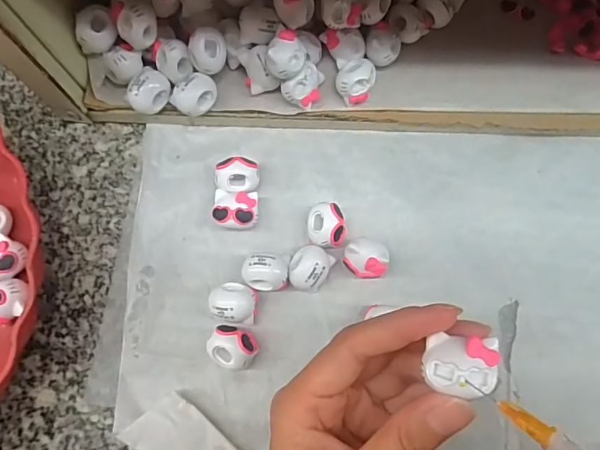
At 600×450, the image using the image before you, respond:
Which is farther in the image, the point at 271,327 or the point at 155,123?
the point at 155,123

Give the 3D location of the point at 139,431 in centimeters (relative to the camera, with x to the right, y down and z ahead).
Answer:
(-8.2, 10.6, 24.1)

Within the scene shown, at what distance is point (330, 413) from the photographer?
174 mm

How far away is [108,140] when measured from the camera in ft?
0.976

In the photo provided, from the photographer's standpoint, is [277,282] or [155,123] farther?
[155,123]

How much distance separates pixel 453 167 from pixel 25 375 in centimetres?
27.4

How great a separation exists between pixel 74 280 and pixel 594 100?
33.3 centimetres

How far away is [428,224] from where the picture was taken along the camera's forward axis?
26.8cm

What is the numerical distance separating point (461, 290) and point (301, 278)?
0.303 ft

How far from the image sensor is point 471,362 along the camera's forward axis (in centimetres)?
15.0

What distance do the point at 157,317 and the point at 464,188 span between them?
0.196 metres

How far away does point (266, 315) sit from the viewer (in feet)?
0.867

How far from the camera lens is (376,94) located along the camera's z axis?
0.284 metres

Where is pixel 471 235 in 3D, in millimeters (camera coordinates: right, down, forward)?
(102, 6, 267)

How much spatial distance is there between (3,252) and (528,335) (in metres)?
0.294

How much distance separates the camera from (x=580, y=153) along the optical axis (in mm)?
281

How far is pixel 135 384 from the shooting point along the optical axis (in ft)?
0.829

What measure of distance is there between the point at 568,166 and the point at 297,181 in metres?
0.171

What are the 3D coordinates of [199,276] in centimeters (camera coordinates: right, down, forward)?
(-5.8, 3.0, 27.0)

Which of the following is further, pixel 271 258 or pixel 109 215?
pixel 109 215

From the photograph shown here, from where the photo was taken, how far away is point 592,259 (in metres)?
0.267
